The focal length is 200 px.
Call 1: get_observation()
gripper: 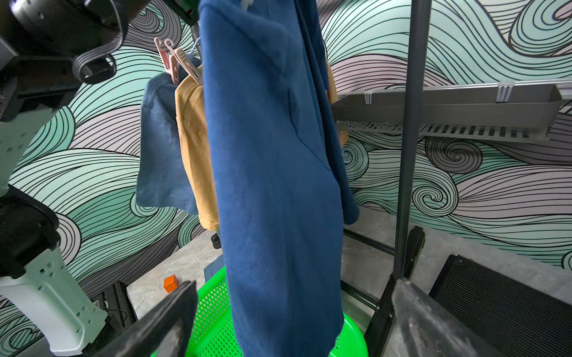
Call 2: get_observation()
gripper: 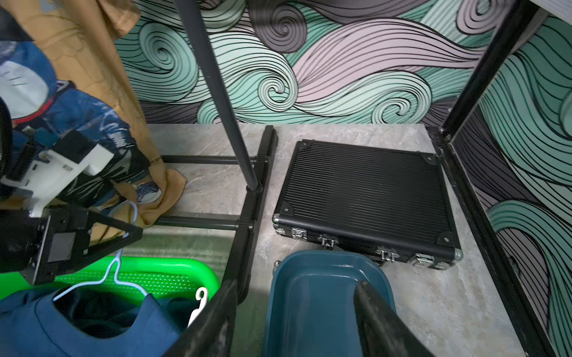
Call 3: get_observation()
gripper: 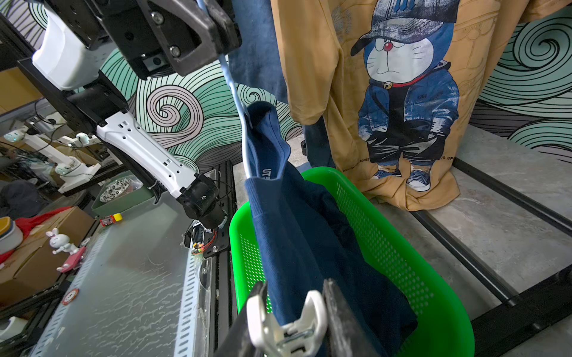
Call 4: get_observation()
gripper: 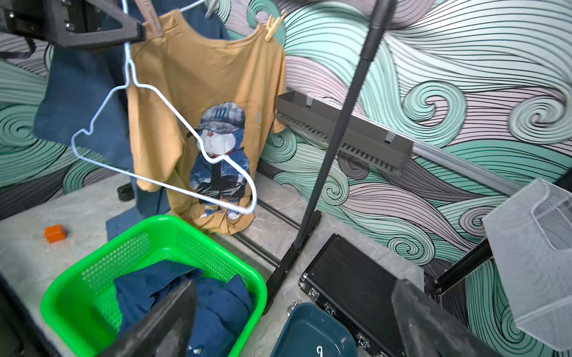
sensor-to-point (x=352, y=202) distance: 31.0 in
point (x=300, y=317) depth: 19.7 in
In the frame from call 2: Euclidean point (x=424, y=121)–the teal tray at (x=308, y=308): 20.8 in
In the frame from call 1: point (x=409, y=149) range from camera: 12.6 in
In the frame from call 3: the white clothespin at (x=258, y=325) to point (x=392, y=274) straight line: 13.0 in
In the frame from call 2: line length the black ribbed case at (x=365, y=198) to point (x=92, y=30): 20.9 in
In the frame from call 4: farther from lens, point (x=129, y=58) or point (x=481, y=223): Point (x=481, y=223)
